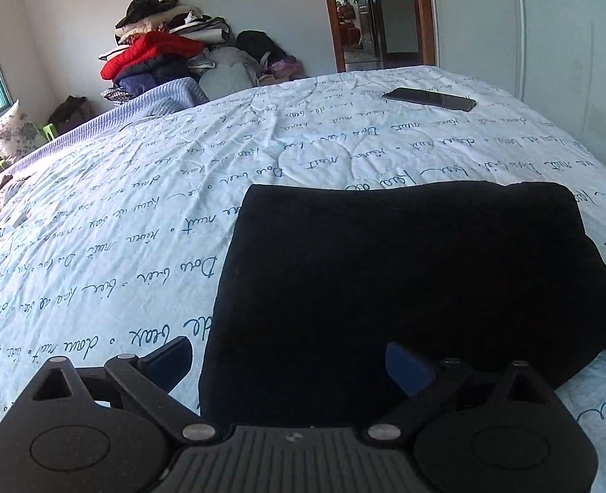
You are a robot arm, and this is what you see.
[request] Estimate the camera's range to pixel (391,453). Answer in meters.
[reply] 0.051 m
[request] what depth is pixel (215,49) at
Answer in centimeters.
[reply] 187.4 cm
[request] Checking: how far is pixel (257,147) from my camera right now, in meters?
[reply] 0.425 m
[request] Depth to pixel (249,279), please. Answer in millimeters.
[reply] 206 mm
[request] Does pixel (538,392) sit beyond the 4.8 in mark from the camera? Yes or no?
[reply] no
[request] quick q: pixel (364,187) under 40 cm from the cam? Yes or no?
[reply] yes
